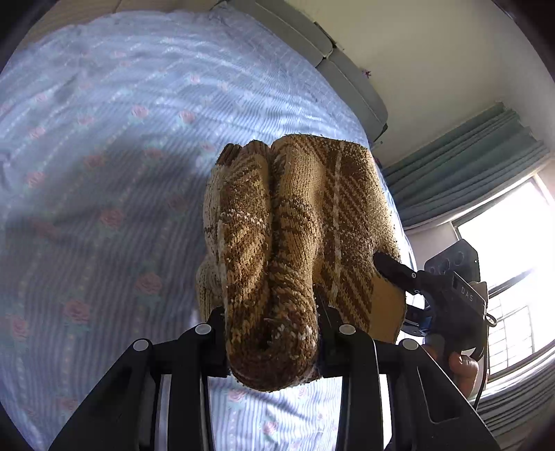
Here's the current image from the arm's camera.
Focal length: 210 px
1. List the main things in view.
Gripper, brown patterned fabric, bed, headboard, curtains, window
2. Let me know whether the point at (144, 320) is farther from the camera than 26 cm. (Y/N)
N
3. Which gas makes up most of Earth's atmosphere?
Nitrogen
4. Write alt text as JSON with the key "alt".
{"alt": "A black gripper holding a bundle of brown patterned fabric above a bed with a floral sheet"}
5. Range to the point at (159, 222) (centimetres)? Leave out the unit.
18.1
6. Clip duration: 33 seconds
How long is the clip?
33 seconds
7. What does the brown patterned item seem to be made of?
It seems to be made of soft knitted or woven fabric.
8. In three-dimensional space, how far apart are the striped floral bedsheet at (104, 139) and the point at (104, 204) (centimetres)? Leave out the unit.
8.3
